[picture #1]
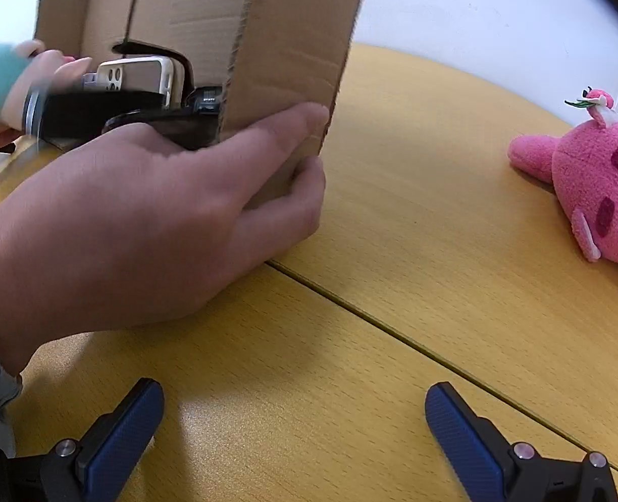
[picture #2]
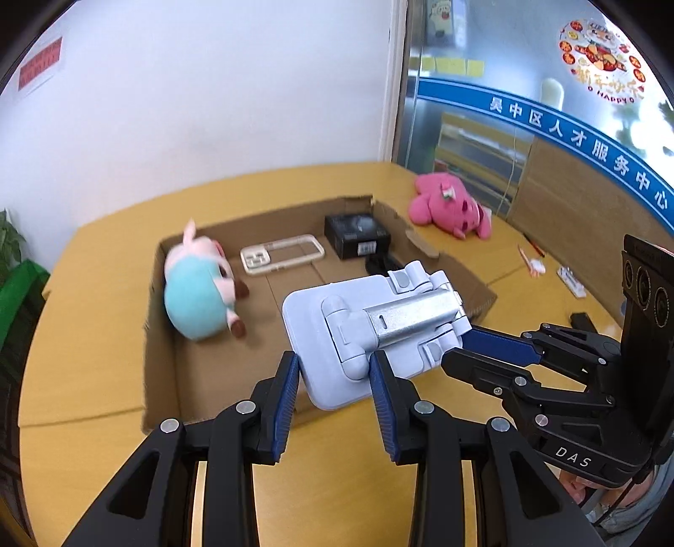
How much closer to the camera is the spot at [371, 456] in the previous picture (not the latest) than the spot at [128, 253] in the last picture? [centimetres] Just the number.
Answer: 38.6
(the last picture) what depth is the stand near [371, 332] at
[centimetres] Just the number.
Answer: 12.1
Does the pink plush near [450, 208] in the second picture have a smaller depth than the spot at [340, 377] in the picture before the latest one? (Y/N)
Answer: N
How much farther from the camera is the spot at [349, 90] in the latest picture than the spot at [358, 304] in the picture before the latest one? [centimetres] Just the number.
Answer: 64.5
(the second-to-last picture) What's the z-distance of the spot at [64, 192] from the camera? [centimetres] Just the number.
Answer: 6.8
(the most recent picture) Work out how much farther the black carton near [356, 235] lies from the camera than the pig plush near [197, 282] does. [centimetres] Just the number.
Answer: 17.5
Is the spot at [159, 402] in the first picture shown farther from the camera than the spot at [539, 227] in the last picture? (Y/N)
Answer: N
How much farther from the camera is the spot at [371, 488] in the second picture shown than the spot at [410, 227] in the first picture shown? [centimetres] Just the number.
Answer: 3.3
